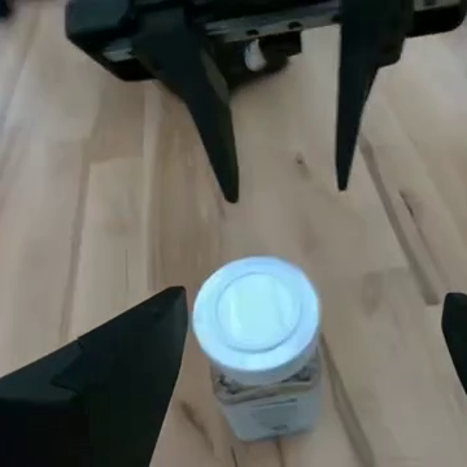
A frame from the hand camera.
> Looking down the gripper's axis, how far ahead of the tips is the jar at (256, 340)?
around 2 centimetres
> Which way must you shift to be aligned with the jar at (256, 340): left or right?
left
